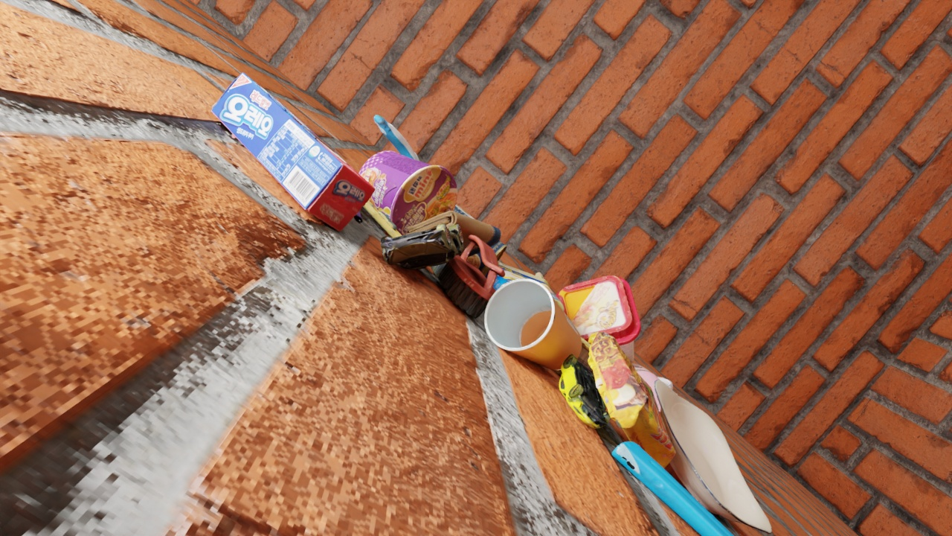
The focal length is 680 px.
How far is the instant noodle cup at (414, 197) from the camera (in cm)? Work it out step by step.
Edges: (372, 203), (446, 168)
Physical size ≈ 10.8 cm
Size in pixels = √((446 − 372)² + (203 − 168)²) = 82 px
Distance = focal length × physical size ÷ size in pixels = 680 × 10.8 ÷ 82 = 89.6 cm
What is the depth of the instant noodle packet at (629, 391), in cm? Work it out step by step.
Edges: (603, 332), (663, 468)
Physical size ≈ 15.0 cm
Size in pixels = √((663 − 603)² + (468 − 332)²) = 149 px
Distance = focal length × physical size ÷ size in pixels = 680 × 15.0 ÷ 149 = 68.5 cm
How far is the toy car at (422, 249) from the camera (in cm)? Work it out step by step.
Edges: (383, 257), (462, 239)
Physical size ≈ 8.5 cm
Size in pixels = √((462 − 383)² + (257 − 239)²) = 81 px
Distance = focal length × physical size ÷ size in pixels = 680 × 8.5 ÷ 81 = 71.4 cm
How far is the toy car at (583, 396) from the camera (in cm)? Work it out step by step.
Edges: (570, 355), (597, 428)
Physical size ≈ 8.0 cm
Size in pixels = √((597 − 570)² + (428 − 355)²) = 78 px
Distance = focal length × physical size ÷ size in pixels = 680 × 8.0 ÷ 78 = 69.7 cm
